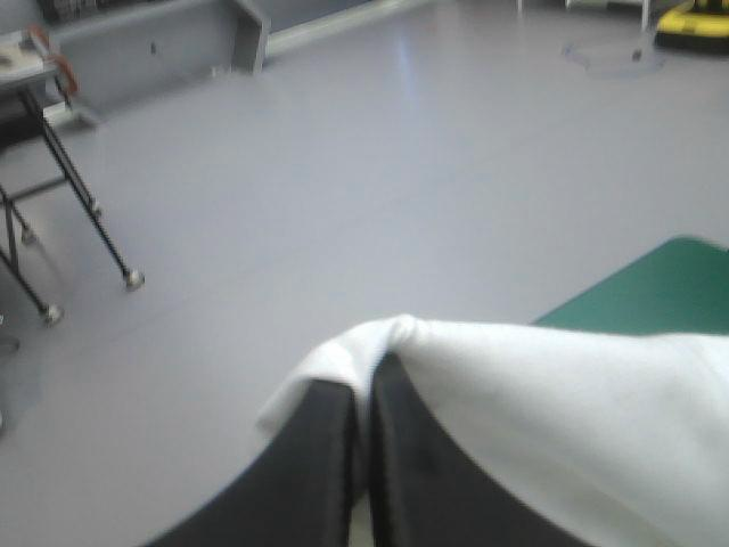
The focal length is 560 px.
Q1. Can you tell how far point (78, 57) is from the camera? Tell me briefly.
A1. About 4.41 m from the camera.

Q2. Given point (306, 235) and point (50, 364), return the one farther from the camera. Tell me briefly.
A2. Point (306, 235), it's more distant.

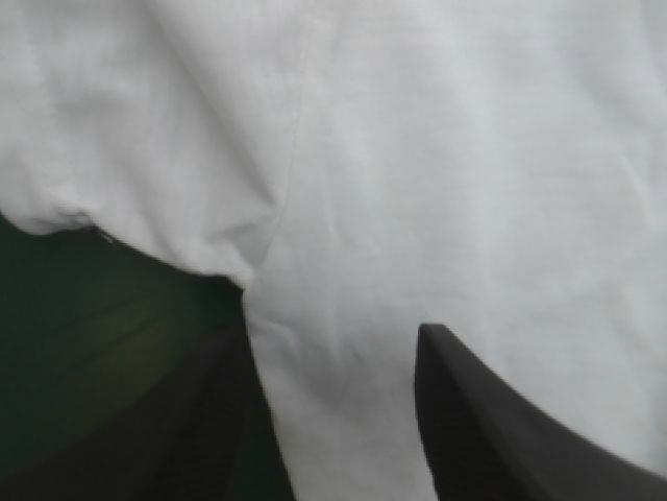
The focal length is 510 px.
Q3. Can you tell how far the T-shirt at (438, 157) is from the camera? Tell me briefly.
A3. About 0.15 m from the camera.

Q4. Given point (576, 472) and point (386, 243), return the one farther from the camera. Tell me briefly.
A4. Point (386, 243), it's more distant.

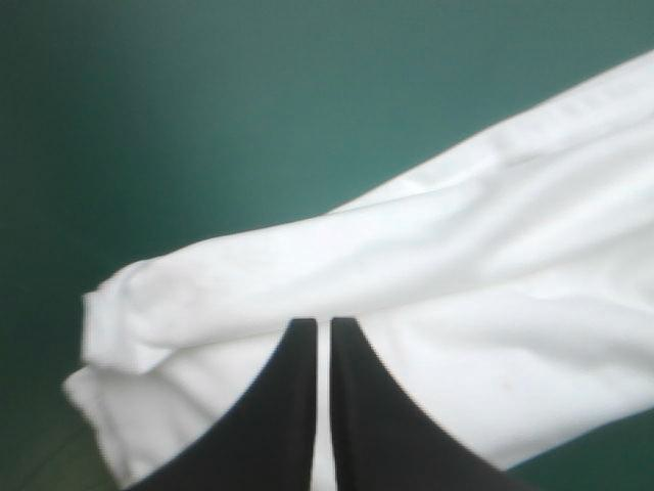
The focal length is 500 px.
Q5. Can you tell how far point (493, 365) is from the camera? Tell me briefly.
A5. About 0.26 m from the camera.

Q6. Given point (266, 418) and point (80, 198), return the one farther from the camera. Tell me briefly.
A6. Point (80, 198), it's more distant.

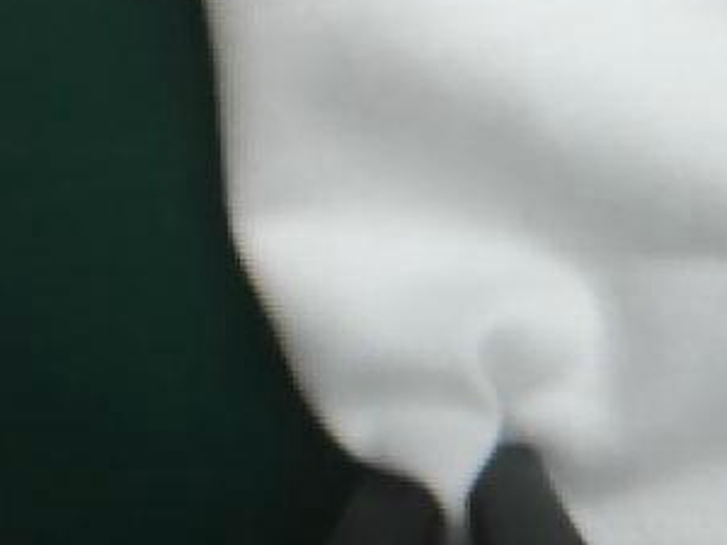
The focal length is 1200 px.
Q7. Can you tell how far the T-shirt at (725, 59) is from the camera? Tell me briefly.
A7. About 0.12 m from the camera.

